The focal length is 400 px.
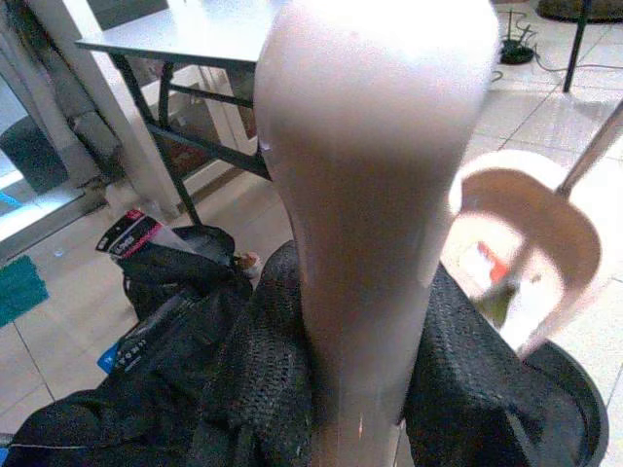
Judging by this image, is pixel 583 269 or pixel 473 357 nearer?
pixel 473 357

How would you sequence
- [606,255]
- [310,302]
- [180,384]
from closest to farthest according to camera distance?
1. [310,302]
2. [606,255]
3. [180,384]

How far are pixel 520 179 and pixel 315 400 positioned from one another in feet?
1.89

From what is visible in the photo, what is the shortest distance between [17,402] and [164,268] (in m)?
0.59

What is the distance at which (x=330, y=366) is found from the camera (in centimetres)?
6.3

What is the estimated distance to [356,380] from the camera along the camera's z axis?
63mm

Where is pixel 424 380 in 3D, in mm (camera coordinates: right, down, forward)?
(18, 23, 64)

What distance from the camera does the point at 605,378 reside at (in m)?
0.77

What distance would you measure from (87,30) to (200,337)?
0.94 metres

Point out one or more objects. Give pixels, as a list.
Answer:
- pale broom handle (375, 194)

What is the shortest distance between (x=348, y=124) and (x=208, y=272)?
903 millimetres

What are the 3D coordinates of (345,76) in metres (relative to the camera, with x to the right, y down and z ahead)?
(0.004, -0.023, 0.057)

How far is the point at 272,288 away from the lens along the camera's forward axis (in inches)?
2.57

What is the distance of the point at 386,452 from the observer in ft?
0.32

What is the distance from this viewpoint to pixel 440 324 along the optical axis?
0.07 metres

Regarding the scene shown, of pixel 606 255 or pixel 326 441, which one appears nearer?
pixel 326 441

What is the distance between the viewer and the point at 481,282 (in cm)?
58.6

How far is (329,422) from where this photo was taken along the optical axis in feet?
0.23
